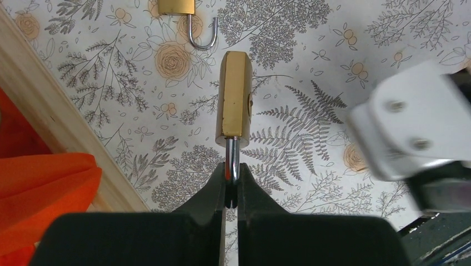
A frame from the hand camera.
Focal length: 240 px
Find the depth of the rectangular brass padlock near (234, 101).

0.104 m.

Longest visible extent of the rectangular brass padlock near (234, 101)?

0.039 m.

